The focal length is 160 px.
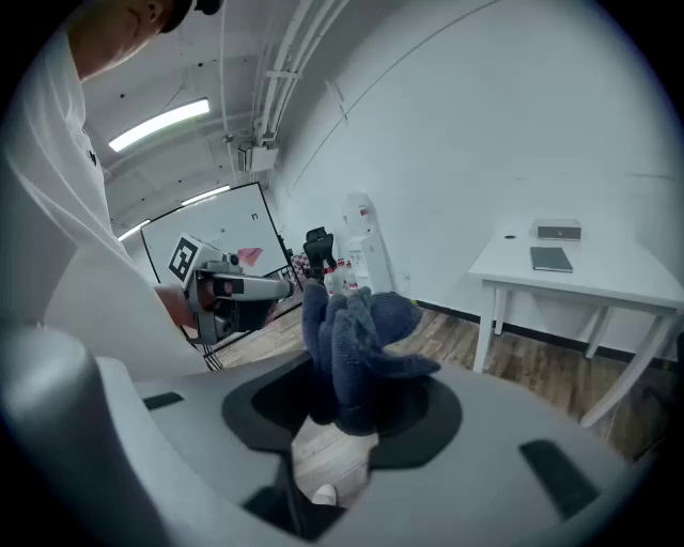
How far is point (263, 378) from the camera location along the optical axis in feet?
0.21

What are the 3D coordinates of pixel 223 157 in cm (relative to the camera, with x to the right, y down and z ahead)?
(-199.9, -192.5, 200.4)

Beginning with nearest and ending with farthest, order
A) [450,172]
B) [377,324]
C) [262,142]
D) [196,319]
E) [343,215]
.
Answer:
[377,324], [196,319], [450,172], [343,215], [262,142]

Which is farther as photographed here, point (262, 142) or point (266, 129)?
point (262, 142)

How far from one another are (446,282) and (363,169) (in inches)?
47.26

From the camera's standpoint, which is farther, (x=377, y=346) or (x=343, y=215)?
(x=343, y=215)

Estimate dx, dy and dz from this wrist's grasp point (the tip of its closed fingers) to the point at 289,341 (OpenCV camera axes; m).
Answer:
(-0.664, 0.807, 1.757)

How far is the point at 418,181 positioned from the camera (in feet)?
3.25

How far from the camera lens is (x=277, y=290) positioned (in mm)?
197

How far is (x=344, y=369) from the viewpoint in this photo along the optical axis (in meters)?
0.08

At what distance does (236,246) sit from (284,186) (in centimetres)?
218.5

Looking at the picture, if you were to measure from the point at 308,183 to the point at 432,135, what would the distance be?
1771 mm

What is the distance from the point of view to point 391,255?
5.014ft

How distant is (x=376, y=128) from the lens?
100.0 centimetres

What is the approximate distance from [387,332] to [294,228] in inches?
140.64

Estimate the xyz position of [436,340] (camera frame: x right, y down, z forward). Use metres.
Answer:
(0.675, 0.493, 1.025)

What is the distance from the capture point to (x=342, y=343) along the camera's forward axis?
3.26 inches

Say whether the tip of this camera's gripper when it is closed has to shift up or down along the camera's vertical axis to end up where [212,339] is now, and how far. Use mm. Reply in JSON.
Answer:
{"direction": "down", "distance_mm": 48}

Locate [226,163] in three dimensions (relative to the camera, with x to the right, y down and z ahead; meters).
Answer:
(-2.046, -1.893, 2.144)

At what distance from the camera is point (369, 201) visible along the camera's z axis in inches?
56.52

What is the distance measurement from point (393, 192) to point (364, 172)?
1.167 feet

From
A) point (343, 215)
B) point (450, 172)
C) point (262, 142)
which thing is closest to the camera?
point (450, 172)

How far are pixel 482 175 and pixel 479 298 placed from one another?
0.83 meters

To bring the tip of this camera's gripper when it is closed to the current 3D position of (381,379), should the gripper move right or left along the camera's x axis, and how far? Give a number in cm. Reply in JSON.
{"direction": "right", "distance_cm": 2.8}

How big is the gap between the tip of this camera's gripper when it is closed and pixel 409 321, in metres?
0.06

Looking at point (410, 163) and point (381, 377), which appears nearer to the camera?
point (381, 377)

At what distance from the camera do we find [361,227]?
1469 mm
